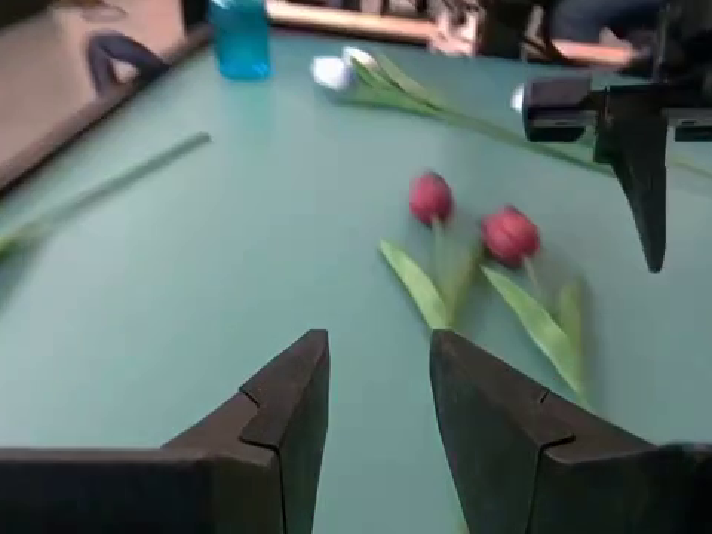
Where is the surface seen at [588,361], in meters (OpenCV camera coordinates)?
(0.141, 0.057, 0.295)

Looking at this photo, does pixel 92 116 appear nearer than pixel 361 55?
Yes

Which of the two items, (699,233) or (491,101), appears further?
(491,101)

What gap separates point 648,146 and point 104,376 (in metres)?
0.314

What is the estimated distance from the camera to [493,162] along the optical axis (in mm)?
450

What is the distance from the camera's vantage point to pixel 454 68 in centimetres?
57.0

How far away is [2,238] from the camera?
328 mm

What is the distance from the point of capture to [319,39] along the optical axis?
2.109ft

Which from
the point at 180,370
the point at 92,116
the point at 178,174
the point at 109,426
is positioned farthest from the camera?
the point at 92,116

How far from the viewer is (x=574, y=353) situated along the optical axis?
0.926ft

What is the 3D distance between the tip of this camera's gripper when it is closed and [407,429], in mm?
163

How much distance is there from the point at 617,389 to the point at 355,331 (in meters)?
0.157

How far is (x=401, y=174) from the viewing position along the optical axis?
16.88 inches

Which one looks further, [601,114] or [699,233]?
[699,233]

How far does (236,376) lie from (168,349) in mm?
47

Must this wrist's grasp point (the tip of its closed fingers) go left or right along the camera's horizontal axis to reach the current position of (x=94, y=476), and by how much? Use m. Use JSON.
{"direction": "left", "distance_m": 0.026}

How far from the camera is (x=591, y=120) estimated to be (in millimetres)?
265

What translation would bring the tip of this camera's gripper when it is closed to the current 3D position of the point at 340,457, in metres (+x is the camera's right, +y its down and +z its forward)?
(-0.015, 0.077, 0.134)

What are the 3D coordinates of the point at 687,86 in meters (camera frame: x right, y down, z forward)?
(0.164, -0.089, 0.241)

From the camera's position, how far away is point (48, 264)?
32.6 cm

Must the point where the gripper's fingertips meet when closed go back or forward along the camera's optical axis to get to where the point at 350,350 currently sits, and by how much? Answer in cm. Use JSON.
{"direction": "forward", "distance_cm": 18.1}

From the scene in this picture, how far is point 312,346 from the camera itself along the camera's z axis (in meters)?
0.094

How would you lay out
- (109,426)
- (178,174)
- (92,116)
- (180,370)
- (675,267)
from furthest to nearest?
(92,116) → (178,174) → (675,267) → (180,370) → (109,426)

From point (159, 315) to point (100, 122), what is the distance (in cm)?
26.6

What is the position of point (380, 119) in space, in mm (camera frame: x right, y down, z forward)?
(25, -152, 496)

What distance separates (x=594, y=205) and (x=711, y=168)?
0.146 m

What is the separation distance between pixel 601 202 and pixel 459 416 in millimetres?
387
